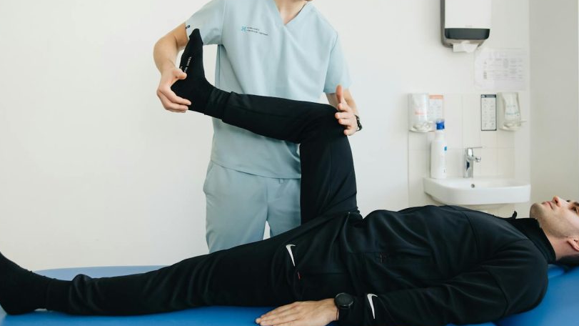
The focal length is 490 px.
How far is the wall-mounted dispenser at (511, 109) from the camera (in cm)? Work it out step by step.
Endpoints: (510, 92), (510, 131)
Physical size ≈ 20.5 cm
Size in the image = 131 - 92 = 39 px
Depth = focal length · physical size / size in the image = 490 · 20.5 / 39 = 257.6 cm
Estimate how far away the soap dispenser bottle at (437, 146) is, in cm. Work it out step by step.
Endpoints: (439, 120), (437, 179)
Physical size ≈ 30.0 cm
Size in the image = √((439 - 437)² + (179 - 120)²) = 59 px
Depth = focal length · physical size / size in the image = 490 · 30.0 / 59 = 249.2 cm
